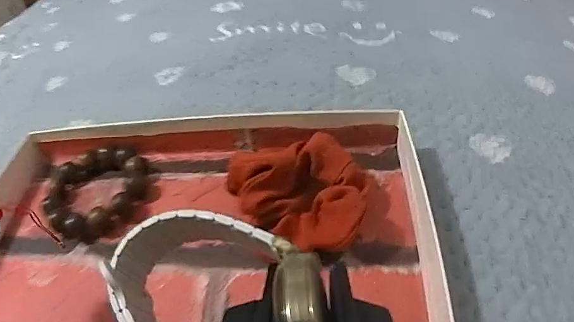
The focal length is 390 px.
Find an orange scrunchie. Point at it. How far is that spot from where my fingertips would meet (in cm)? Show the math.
Where the fingertips would meet: at (307, 279), depth: about 12.9 cm
Orange scrunchie: at (304, 191), depth: about 23.5 cm
Ahead = object depth - fingertip depth = 23.5 - 12.9 = 10.6 cm
Right of the fingertips: about -0.1 cm
Down from the fingertips: about -2.5 cm
Distance = sqrt(ahead^2 + right^2 + down^2) = sqrt(10.6^2 + (-0.1)^2 + (-2.5)^2) = 10.9 cm
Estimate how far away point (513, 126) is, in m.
0.309
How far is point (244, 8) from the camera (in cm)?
55.2
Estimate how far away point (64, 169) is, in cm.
27.6
